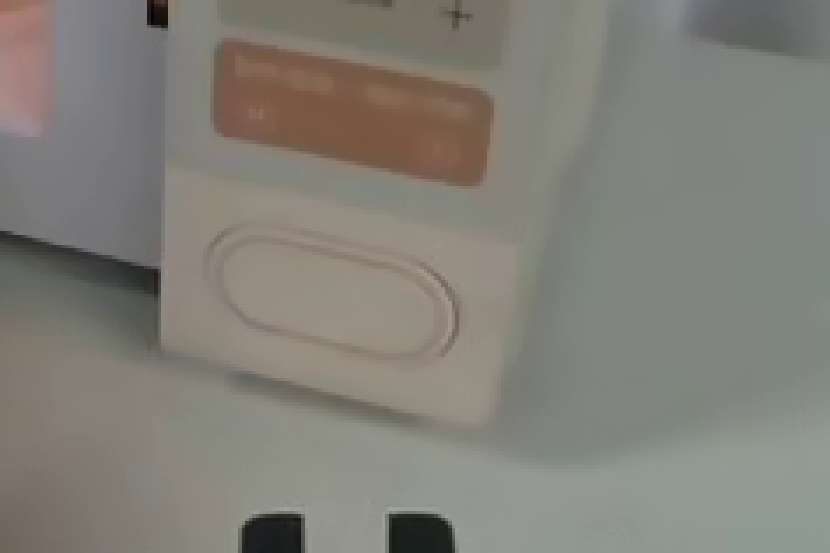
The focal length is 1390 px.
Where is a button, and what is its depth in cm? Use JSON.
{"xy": [306, 288], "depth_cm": 30.5}
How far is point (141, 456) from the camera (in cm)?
31.6
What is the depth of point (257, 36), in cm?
28.0
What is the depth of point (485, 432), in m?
0.331
